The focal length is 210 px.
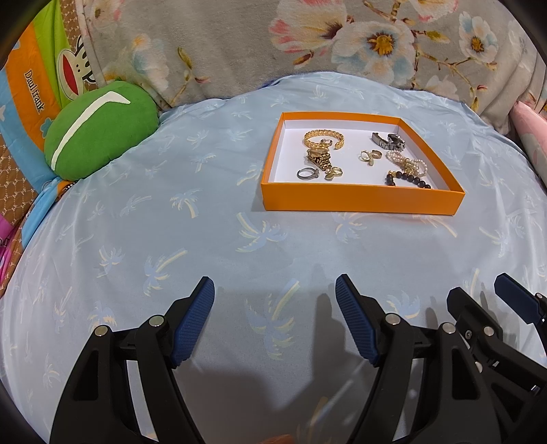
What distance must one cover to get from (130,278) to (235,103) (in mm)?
416

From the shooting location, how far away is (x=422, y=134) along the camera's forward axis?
0.952ft

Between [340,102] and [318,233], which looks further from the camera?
[340,102]

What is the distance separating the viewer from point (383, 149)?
26.3cm

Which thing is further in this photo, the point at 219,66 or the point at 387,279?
the point at 219,66

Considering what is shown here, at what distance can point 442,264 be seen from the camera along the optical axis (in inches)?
5.15

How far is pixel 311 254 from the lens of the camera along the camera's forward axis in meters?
0.158

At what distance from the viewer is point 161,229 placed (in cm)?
19.6

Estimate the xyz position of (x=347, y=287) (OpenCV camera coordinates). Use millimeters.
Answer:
(37, 33, 97)

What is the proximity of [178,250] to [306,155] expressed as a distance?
0.192 meters

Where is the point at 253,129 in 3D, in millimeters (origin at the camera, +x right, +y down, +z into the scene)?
(-35, -157, 334)

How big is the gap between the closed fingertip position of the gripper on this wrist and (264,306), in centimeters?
2.3

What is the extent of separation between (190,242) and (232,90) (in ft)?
1.488

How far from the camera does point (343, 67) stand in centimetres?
38.7

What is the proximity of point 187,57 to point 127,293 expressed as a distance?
524mm

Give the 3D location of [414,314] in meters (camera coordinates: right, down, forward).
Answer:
(0.097, 0.063, 0.110)

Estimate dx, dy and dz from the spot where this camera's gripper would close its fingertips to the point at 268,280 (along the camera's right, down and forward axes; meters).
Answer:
(-0.004, 0.007, 0.016)

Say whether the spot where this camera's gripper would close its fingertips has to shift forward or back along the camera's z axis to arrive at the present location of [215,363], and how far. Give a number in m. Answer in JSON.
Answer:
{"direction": "back", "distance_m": 0.025}

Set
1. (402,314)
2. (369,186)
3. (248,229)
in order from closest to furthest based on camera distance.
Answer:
(402,314) → (369,186) → (248,229)

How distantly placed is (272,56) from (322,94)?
6.45 inches

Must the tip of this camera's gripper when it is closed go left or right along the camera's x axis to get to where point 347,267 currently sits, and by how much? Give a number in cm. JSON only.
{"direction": "right", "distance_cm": 5.5}

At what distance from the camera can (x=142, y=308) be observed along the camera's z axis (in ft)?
0.437

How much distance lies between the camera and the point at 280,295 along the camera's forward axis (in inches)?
5.38

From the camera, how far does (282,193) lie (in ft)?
0.587

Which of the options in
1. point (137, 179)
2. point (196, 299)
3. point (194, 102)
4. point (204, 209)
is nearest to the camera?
point (196, 299)

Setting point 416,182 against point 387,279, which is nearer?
point 387,279

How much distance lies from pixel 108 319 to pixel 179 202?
150mm
